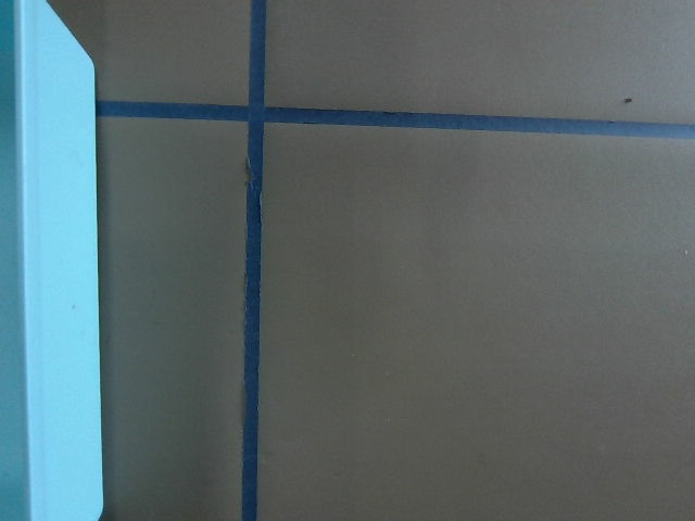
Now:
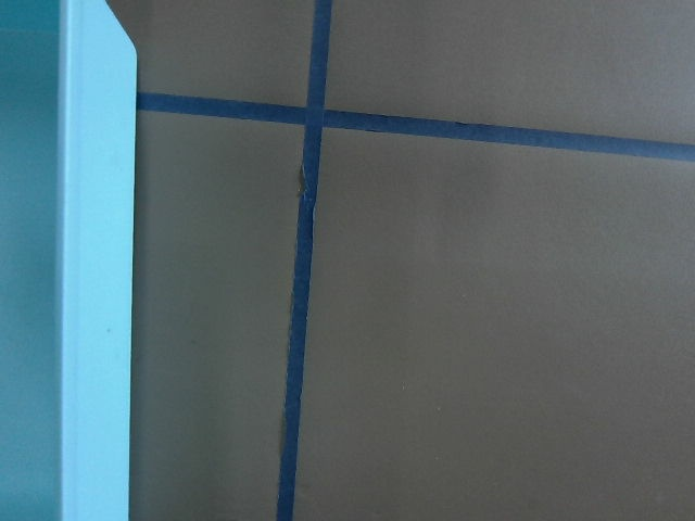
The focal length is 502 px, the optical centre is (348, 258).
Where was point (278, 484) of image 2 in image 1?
[242, 452]
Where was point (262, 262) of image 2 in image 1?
[216, 246]
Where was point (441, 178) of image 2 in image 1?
[373, 162]
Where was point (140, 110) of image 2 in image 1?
[100, 116]
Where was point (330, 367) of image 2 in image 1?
[284, 339]
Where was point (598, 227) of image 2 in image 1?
[520, 198]
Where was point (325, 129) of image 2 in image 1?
[266, 124]
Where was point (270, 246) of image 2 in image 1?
[223, 232]
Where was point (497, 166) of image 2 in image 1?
[424, 149]
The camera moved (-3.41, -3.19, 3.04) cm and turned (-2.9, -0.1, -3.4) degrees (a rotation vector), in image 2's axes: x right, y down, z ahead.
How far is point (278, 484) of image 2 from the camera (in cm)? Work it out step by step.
Same point in image 1: (242, 452)
Lens distortion: small
With the camera's turn undone = (242, 452) rotated by (2.9, 0.1, 3.4) degrees = (234, 417)
Disparity in y = 417 - 484 = -67 px
Pixels from centre = 417 - 258 = 159 px
Depth = (focal length × move down - pixels from centre × move ahead) / disparity = (502 × (-3.19) - 159 × 3.04) / (-67) = (-1601.38 - 483.36) / (-67) = -2084.74 / (-67) = 31.1 cm
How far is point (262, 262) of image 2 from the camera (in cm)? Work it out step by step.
Same point in image 1: (216, 246)
Lens distortion: small
With the camera's turn undone = (216, 246) rotated by (2.9, 0.1, 3.4) degrees = (218, 213)
Disparity in y = 213 - 262 = -49 px
Pixels from centre = 213 - 258 = -45 px
Depth = (focal length × move down - pixels from centre × move ahead) / disparity = (502 × (-3.19) - (-45) × 3.04) / (-49) = (-1601.38 - (-136.8)) / (-49) = -1464.58 / (-49) = 29.9 cm
